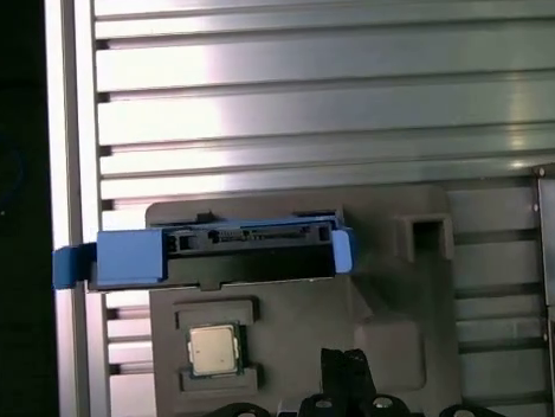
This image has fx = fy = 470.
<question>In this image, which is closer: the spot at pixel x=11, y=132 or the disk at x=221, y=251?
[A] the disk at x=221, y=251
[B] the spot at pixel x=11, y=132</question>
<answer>[A] the disk at x=221, y=251</answer>
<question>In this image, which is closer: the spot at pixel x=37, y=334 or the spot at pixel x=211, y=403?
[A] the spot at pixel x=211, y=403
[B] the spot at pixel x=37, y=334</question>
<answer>[A] the spot at pixel x=211, y=403</answer>
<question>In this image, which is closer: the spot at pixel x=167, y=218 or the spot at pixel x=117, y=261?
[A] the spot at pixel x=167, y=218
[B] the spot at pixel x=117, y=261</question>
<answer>[B] the spot at pixel x=117, y=261</answer>
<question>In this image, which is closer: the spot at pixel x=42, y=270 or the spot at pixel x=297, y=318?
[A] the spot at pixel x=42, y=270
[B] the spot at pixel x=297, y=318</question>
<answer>[B] the spot at pixel x=297, y=318</answer>
